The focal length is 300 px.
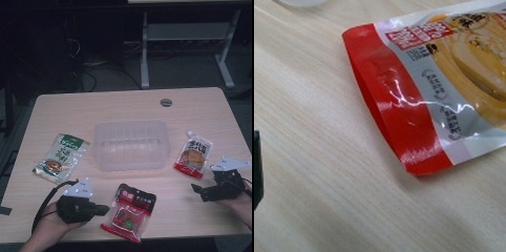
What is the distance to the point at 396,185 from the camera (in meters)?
0.131

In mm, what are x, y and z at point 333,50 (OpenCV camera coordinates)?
(-27, -43, 168)

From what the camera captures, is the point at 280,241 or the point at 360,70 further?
the point at 360,70

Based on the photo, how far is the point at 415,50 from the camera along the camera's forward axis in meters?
0.150

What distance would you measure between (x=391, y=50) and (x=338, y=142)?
54mm

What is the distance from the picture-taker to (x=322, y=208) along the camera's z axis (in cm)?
12.4

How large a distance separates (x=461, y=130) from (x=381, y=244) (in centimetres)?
6.0

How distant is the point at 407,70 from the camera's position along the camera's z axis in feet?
0.462

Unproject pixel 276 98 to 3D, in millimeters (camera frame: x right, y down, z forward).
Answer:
(-53, -14, 149)

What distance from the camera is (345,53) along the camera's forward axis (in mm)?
167

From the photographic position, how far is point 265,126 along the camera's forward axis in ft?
0.464

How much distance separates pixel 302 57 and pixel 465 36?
8.7 centimetres

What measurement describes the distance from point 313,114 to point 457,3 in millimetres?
121

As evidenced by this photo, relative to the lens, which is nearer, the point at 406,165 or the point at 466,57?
the point at 406,165

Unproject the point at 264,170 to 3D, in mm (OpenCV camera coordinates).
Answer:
(-51, 20, 130)

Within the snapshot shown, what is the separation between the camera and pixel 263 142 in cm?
13.7

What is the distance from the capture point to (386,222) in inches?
4.84

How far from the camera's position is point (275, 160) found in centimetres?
13.3

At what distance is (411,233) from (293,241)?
0.047m

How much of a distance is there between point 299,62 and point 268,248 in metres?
0.095
